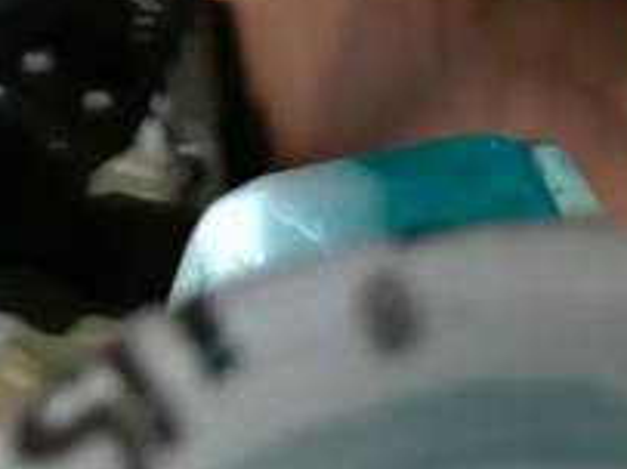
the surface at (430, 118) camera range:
17.1 inches.
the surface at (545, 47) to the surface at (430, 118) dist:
2.7 inches.
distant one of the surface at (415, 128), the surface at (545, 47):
The surface at (415, 128).
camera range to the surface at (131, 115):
12.0 inches.
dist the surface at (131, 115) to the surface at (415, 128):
6.7 inches.
